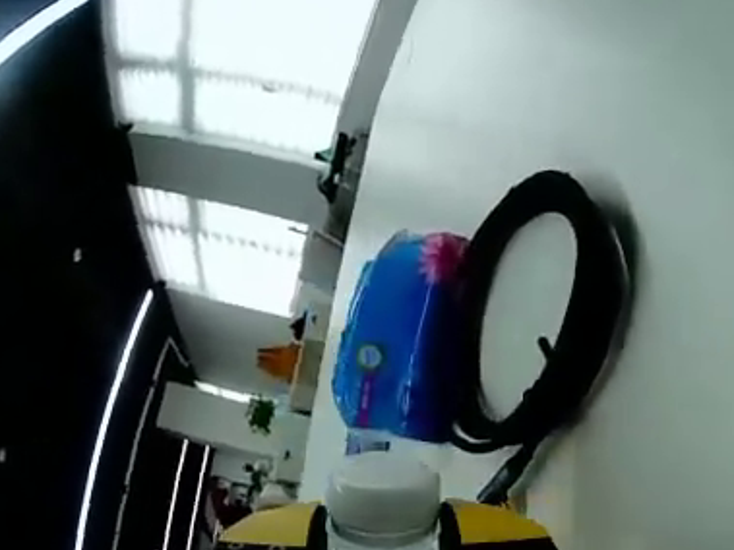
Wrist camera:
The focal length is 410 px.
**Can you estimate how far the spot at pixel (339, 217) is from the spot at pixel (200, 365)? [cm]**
approximately 389.7 centimetres

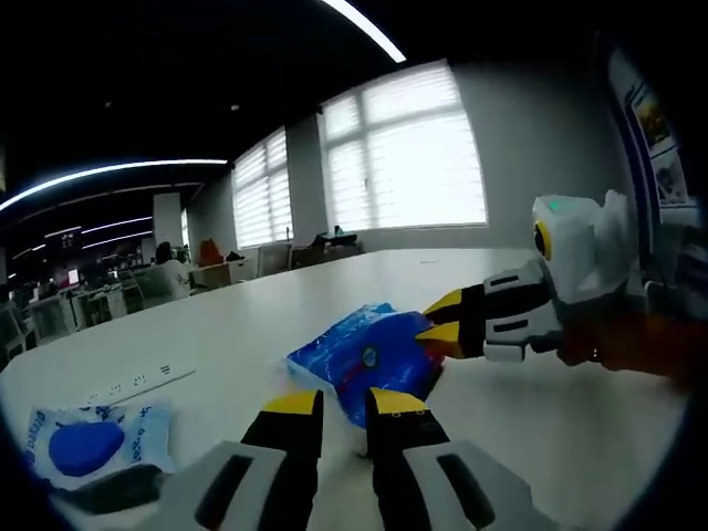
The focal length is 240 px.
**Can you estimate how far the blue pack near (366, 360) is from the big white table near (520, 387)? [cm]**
approximately 14.5 centimetres

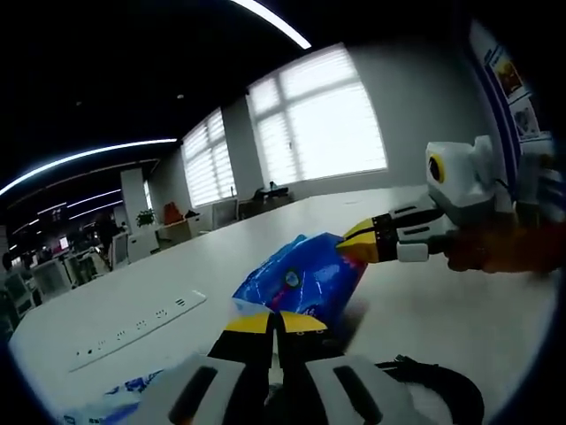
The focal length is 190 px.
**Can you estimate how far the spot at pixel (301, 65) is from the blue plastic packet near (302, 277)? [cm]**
approximately 286.1 centimetres

